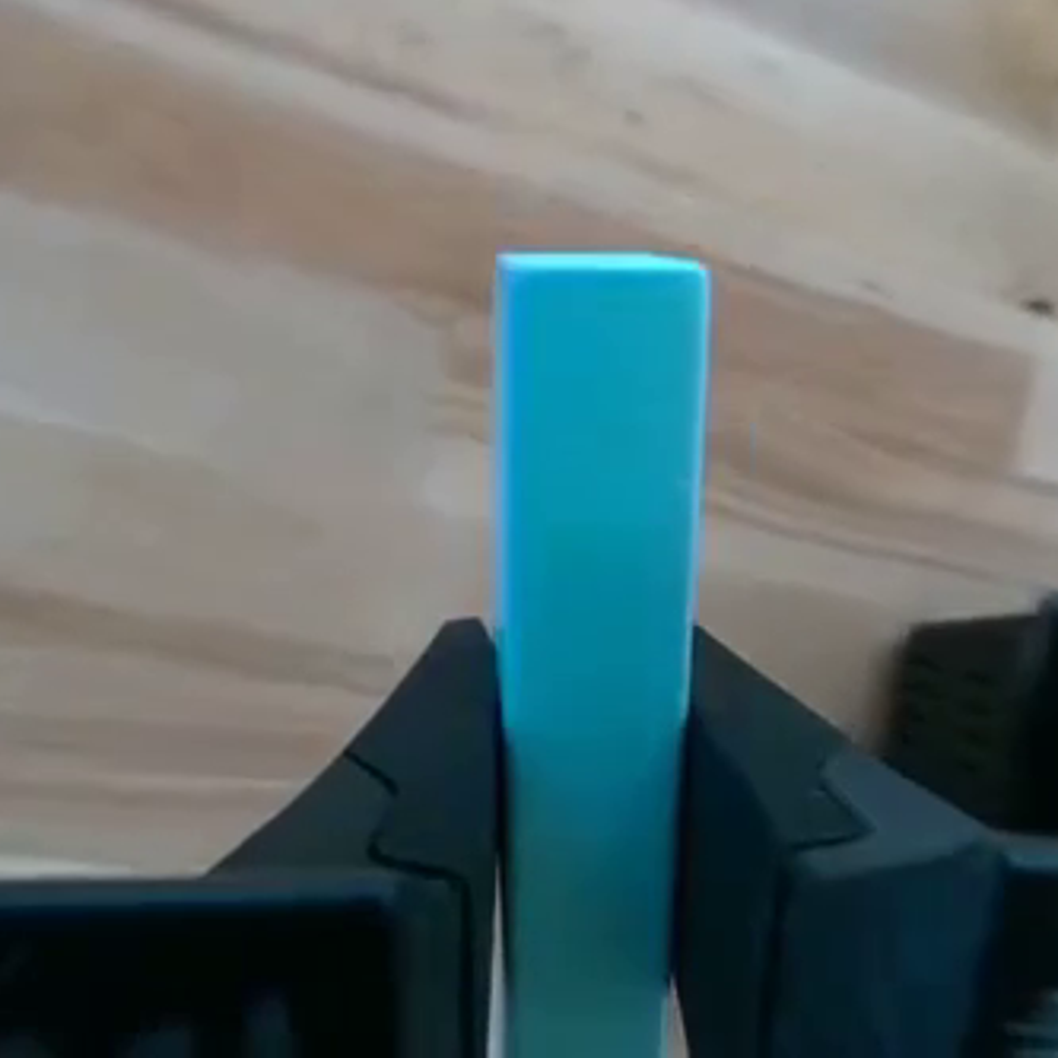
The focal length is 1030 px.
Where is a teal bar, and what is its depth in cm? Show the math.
Location: (602, 554)
Edges: (496, 655), (690, 657)
Apparent size = √((690 − 496)² + (657 − 655)²) = 194 px
True size ≈ 1.5 cm
Distance = focal length × true size / apparent size = 1030 × 1.5 / 194 = 8.0 cm
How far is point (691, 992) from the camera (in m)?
0.07
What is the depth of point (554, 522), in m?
0.07
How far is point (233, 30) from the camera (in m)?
0.22
